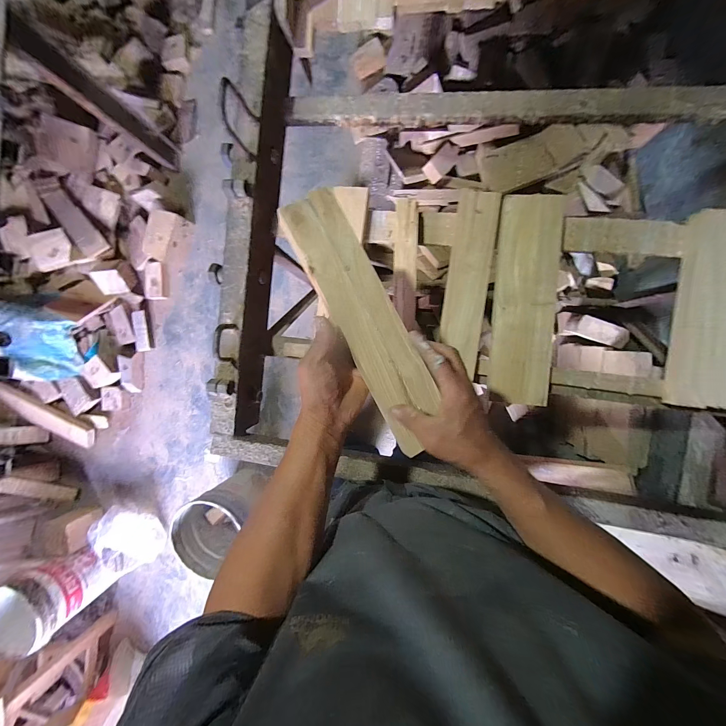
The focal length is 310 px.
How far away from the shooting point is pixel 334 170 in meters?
1.34

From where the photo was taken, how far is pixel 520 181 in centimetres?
101.0

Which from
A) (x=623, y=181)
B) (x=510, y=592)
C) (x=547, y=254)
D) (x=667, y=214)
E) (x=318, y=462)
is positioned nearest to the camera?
(x=510, y=592)

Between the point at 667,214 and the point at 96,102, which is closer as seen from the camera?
the point at 667,214

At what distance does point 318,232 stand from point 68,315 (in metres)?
1.76

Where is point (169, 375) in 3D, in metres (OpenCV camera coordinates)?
(-0.949, 0.063, 1.505)

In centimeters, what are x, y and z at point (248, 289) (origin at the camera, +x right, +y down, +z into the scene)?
(-23.5, -15.2, 63.1)

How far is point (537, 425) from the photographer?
1.23 m

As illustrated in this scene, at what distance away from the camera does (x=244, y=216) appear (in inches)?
23.93

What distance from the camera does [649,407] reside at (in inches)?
32.72

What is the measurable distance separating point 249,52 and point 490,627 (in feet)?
3.04

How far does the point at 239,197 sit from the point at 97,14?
180.6cm

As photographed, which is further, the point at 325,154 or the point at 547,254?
the point at 325,154

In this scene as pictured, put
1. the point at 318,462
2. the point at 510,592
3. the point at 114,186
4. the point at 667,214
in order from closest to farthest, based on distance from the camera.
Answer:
the point at 510,592 < the point at 318,462 < the point at 667,214 < the point at 114,186

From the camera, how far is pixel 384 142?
4.177 ft

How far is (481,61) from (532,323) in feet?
3.78

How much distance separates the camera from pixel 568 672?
188 millimetres

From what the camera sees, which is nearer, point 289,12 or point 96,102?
point 289,12

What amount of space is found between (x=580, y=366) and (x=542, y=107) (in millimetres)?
825

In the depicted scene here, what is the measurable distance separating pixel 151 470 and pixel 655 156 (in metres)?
2.39

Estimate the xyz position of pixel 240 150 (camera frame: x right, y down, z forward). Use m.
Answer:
(-0.235, -0.406, 0.585)

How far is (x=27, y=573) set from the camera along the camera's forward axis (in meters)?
1.33

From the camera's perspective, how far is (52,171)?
1411 millimetres
